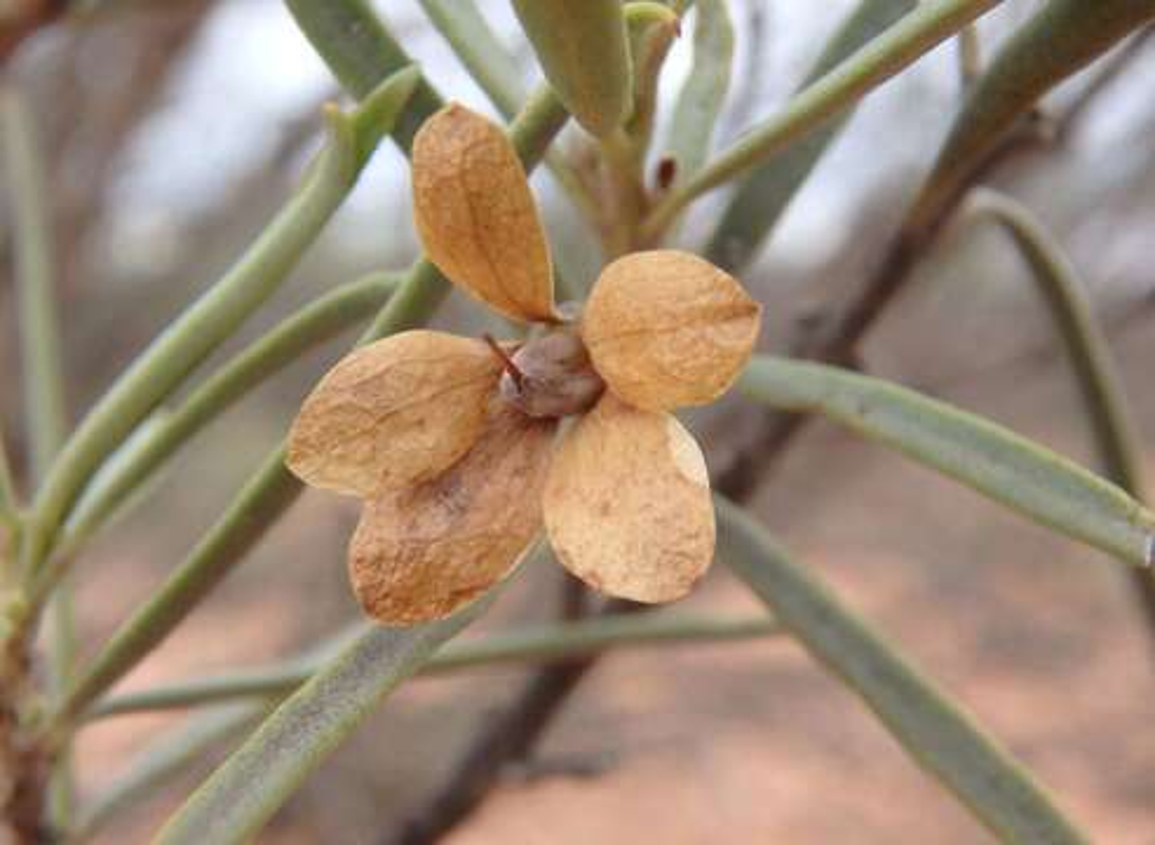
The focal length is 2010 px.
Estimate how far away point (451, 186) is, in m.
0.103
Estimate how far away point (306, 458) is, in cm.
10.6
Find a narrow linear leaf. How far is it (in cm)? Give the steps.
Location: (458, 656)
Edge pixels: (92, 712), (773, 623)
Span in pixels = sqrt((773 - 92)**2 + (712 - 623)**2) = 687 px
Physical span ~ 5.4 cm
Distance = focal length * physical span / span in pixels = 2010 * 5.4 / 687 = 15.8 cm
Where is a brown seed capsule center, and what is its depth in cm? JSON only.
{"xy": [550, 376], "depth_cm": 11.1}
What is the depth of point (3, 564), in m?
0.138
